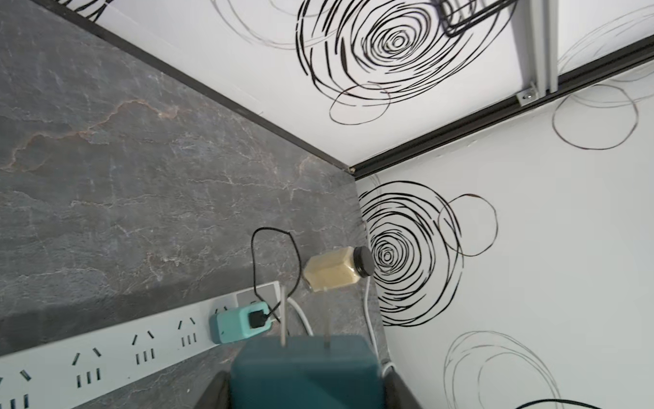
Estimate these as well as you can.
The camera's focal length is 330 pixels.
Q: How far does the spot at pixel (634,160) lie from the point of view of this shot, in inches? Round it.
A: About 23 in.
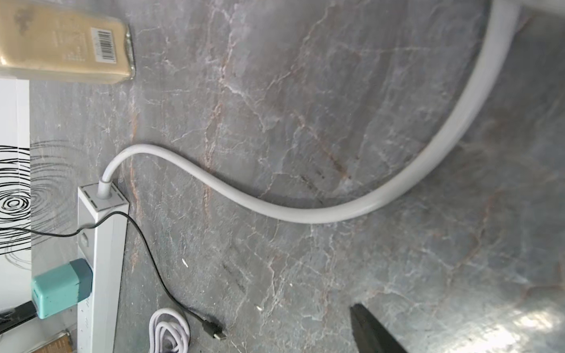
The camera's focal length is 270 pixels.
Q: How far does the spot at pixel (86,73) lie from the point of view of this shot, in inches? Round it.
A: About 8 in.
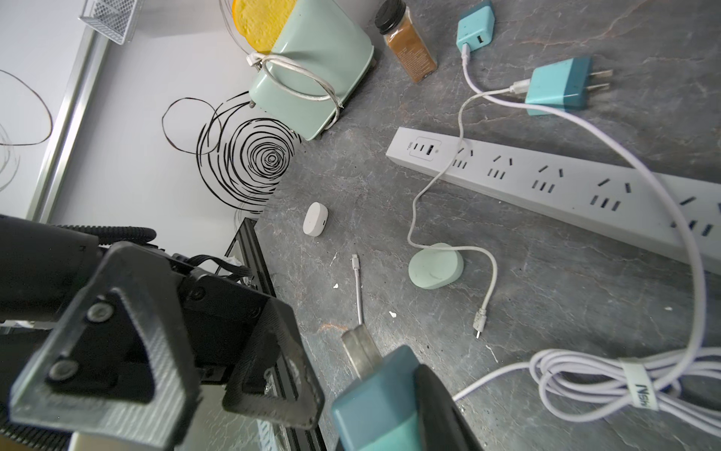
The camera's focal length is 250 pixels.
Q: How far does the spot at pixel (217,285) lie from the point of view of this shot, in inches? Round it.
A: About 5 in.
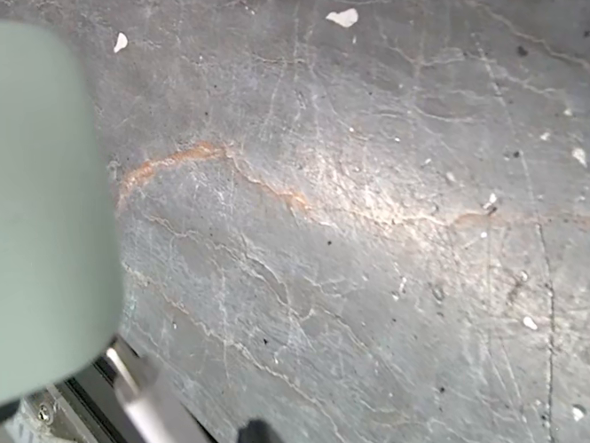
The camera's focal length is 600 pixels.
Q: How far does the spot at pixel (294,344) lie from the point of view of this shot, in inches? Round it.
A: About 9 in.
